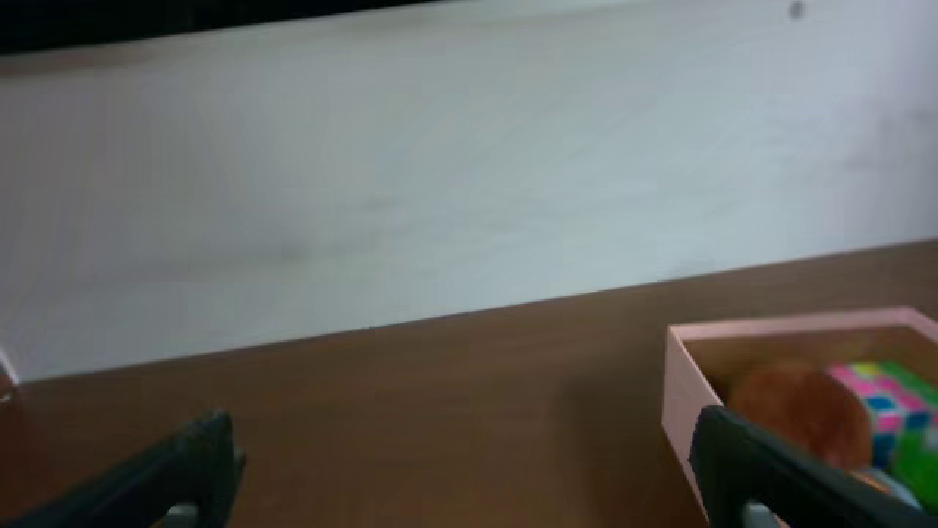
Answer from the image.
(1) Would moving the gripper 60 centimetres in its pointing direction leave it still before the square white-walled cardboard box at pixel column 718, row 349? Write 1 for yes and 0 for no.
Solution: 0
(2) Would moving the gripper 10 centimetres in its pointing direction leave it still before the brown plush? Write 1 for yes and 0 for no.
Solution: 1
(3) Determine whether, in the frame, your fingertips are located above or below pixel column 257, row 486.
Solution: Above.
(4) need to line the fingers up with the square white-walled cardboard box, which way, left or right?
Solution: Right.
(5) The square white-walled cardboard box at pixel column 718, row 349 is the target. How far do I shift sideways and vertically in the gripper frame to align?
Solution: 20.6 centimetres to the right and 16.4 centimetres down.
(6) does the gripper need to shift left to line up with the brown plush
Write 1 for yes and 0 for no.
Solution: 0
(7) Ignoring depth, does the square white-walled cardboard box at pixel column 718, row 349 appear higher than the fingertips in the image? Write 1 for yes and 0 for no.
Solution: 1.
